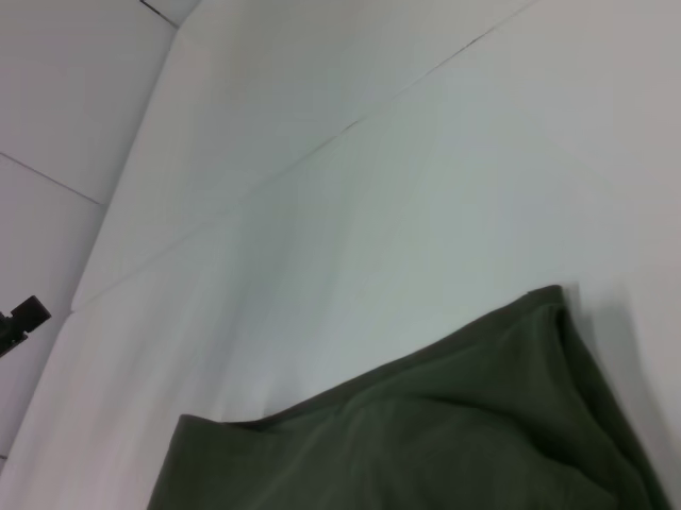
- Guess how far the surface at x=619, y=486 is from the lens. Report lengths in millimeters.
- about 201 millimeters
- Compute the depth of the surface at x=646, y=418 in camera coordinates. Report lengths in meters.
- about 0.221 meters
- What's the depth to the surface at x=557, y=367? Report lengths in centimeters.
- about 22.2 centimeters
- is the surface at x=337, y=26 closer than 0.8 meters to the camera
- yes
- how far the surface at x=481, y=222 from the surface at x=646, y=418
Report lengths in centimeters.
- about 13.4 centimeters
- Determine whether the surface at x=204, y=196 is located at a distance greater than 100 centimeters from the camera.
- no
